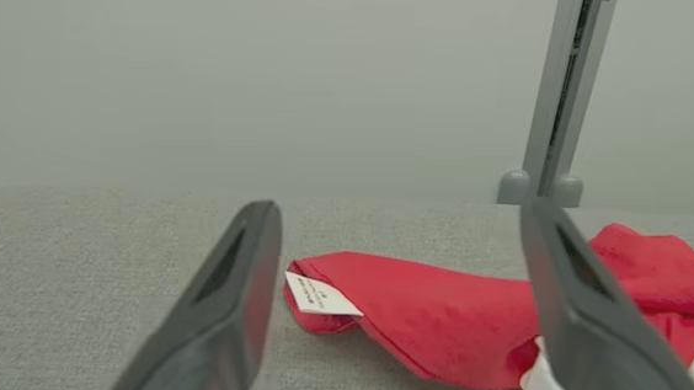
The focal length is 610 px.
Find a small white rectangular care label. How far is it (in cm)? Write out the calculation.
Location: (319, 299)
Opposite edges: (290, 289), (361, 311)
Apparent size = √((361 - 290)² + (311 - 289)²) = 74 px
True size ≈ 3.3 cm
Distance = focal length · true size / apparent size = 610 · 3.3 / 74 = 27.2 cm
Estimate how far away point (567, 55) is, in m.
0.738
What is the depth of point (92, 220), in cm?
38.4
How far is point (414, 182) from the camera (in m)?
0.789
